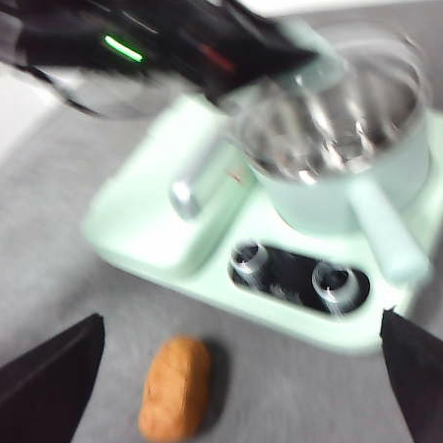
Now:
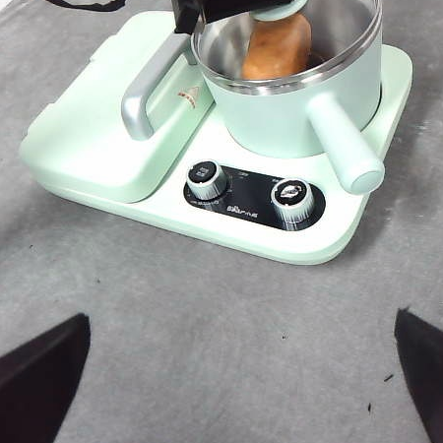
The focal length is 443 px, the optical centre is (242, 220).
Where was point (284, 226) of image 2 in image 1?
[327, 310]
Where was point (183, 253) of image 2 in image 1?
[231, 328]
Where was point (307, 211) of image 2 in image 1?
[350, 297]
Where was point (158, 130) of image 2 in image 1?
[203, 208]
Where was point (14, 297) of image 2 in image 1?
hidden
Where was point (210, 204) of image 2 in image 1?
[253, 284]
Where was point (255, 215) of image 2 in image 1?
[297, 297]
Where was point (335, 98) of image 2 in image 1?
[376, 185]
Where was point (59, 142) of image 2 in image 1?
[116, 220]
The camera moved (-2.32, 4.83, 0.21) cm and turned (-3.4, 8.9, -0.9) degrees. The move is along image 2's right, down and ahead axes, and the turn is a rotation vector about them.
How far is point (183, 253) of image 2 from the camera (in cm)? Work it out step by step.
Same point in image 1: (231, 328)
Lens distortion: small
Without the rotation = (231, 328) rotated by (3.4, -8.9, 0.9) degrees = (160, 301)
Parallax in y = 301 − 253 = 48 px
Pixels from centre = 301 − 220 = 81 px
Depth = (focal length × move down − pixels from centre × move ahead) ÷ parallax = (443 × 4.83 − 81 × 0.21) ÷ 48 = (2139.69 − 17.01) ÷ 48 = 2122.68 ÷ 48 = 44.2 cm
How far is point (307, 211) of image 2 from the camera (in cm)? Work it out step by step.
Same point in image 1: (350, 297)
Lens distortion: small
Without the rotation = (350, 297) rotated by (3.4, -8.9, 0.9) degrees = (278, 270)
Parallax in y = 270 − 211 = 59 px
Pixels from centre = 270 − 220 = 50 px
Depth = (focal length × move down − pixels from centre × move ahead) ÷ parallax = (443 × 4.83 − 50 × 0.21) ÷ 59 = (2139.69 − 10.5) ÷ 59 = 2129.19 ÷ 59 = 36.1 cm
